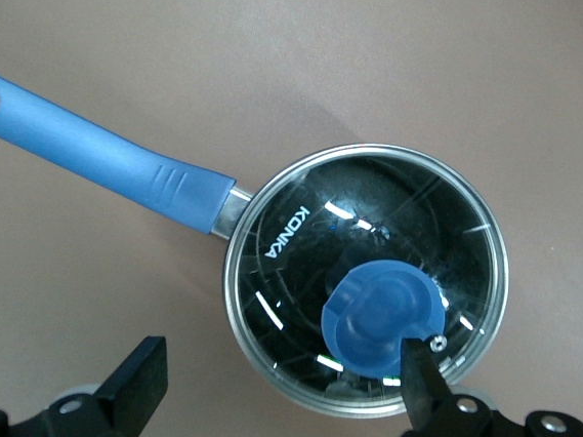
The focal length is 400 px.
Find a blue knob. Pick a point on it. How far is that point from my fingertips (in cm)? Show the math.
Where the fingertips would meet: pixel (285, 345), depth ≈ 16.4 cm
Blue knob: pixel (383, 316), depth ≈ 20.2 cm
Ahead = object depth − fingertip depth = 20.2 − 16.4 = 3.8 cm
Right of the fingertips ≈ 4.8 cm
Down from the fingertips ≈ -0.1 cm
Total distance = √(ahead² + right² + down²) = √(3.8² + 4.8² + (-0.1)²) = 6.1 cm
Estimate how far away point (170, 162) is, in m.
0.227
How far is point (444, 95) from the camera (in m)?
0.311
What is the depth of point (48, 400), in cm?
33.4
